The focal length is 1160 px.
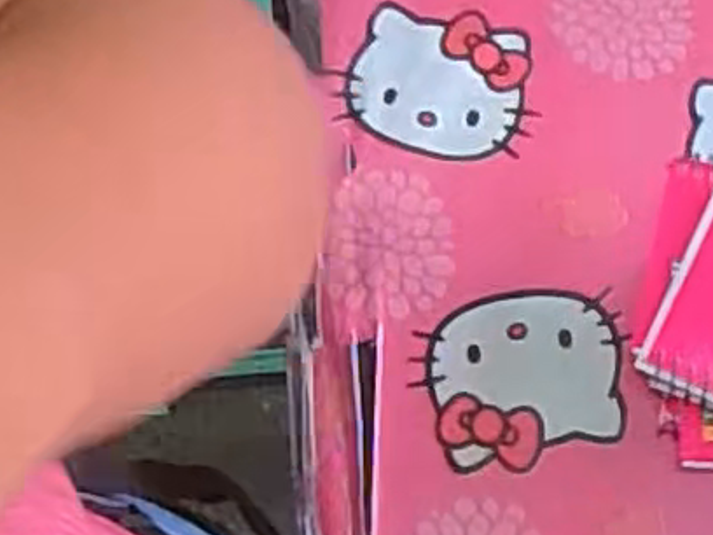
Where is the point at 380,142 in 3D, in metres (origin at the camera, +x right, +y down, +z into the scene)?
(0.011, -0.055, 0.520)

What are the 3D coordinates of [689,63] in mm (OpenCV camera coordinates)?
(150, -92, 517)

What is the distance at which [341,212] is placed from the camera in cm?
50.7

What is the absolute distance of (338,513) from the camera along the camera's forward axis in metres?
0.457

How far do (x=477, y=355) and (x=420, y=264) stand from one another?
48mm

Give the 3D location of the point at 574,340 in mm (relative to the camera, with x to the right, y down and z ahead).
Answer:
(90, 30, 474)

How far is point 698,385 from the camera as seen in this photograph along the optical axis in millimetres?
419

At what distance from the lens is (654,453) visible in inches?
17.62

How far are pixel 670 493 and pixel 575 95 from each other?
0.185 m

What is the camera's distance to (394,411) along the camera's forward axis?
0.473 metres

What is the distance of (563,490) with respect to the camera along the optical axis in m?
0.447

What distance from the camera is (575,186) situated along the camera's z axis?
0.500 meters

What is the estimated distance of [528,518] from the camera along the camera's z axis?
0.445 meters

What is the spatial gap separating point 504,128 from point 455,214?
46mm

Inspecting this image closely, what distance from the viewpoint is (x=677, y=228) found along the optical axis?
1.476ft
